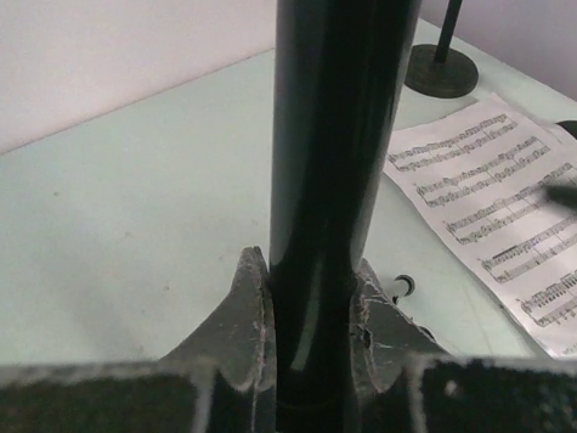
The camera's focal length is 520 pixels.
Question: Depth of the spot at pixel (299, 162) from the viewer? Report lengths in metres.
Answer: 0.078 m

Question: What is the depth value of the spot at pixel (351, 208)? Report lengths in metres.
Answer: 0.083 m

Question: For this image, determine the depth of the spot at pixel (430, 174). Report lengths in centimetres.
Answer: 55.4 cm

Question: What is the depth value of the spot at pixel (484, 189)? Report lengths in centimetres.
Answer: 54.4 cm

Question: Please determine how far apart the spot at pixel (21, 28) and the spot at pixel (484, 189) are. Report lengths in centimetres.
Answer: 48.0 cm

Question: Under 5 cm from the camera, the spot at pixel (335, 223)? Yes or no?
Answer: no

